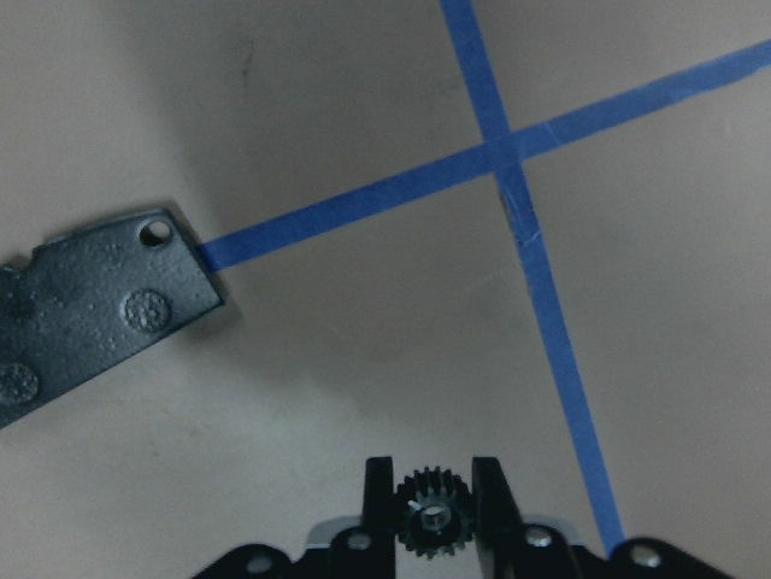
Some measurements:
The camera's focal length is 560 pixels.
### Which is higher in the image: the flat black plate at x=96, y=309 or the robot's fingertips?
The flat black plate at x=96, y=309

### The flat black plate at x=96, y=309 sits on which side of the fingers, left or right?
Left

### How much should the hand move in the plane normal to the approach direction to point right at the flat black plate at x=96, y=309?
Left 98 millimetres / up 52 millimetres

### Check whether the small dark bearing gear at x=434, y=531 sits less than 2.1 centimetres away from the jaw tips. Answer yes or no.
Yes

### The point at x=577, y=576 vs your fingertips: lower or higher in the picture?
Lower

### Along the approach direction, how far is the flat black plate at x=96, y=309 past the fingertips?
About 9 millimetres

